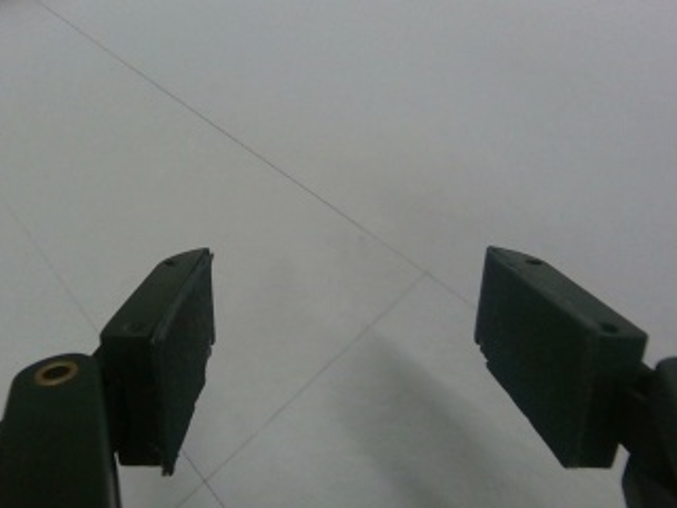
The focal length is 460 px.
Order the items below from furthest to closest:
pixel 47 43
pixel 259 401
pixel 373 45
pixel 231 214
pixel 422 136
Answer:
pixel 47 43
pixel 373 45
pixel 422 136
pixel 231 214
pixel 259 401

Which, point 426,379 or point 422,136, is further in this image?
point 422,136

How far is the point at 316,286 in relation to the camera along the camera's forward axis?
0.518 ft

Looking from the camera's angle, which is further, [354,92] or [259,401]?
[354,92]

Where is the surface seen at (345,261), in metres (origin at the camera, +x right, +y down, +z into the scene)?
(0.002, 0.003, 0.163)

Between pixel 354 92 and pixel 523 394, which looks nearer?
pixel 523 394

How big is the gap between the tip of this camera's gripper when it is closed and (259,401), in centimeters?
4.9

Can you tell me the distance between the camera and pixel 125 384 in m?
0.066

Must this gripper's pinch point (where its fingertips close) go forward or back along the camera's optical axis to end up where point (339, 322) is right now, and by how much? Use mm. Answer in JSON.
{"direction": "forward", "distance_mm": 36}

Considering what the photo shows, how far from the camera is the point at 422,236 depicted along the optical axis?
0.551ft

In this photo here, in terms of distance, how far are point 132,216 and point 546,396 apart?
0.530 ft

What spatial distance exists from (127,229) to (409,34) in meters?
0.177

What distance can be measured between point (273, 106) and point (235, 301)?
4.21 inches

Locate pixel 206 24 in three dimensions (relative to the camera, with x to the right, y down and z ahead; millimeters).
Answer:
(-79, -137, 269)

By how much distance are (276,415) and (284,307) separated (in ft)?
0.118

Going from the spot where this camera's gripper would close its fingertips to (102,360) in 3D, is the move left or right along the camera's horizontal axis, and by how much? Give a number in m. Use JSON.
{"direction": "left", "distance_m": 0.036}

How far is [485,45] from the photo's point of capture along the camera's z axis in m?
0.237

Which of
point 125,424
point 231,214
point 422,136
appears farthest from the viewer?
point 422,136

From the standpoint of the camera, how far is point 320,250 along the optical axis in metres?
0.167

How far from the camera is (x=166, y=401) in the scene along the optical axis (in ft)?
0.225

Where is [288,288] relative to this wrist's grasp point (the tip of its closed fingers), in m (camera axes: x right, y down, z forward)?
(-0.018, 0.006, 0.045)

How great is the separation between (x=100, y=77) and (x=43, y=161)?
0.219 ft

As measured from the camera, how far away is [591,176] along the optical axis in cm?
18.0

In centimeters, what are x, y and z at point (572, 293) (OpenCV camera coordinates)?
(3.9, 0.7, 7.9)

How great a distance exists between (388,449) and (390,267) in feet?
0.196

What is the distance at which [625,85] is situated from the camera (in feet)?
0.692

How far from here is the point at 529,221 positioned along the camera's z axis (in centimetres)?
16.9
